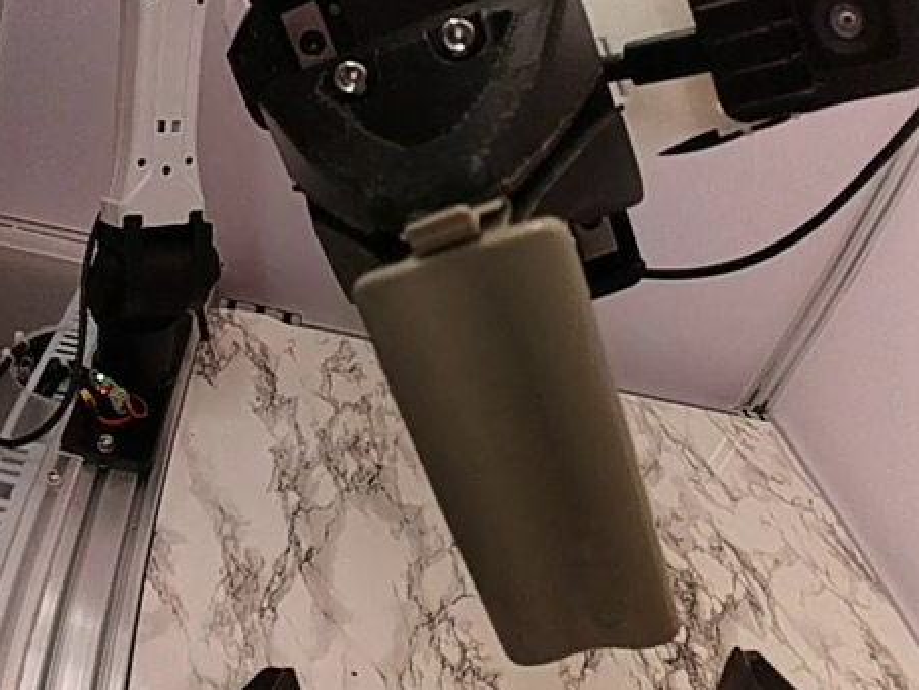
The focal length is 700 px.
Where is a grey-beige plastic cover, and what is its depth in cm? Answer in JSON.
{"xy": [483, 331], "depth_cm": 6.9}
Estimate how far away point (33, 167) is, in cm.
59.3
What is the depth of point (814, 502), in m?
0.752
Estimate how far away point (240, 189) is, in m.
0.650
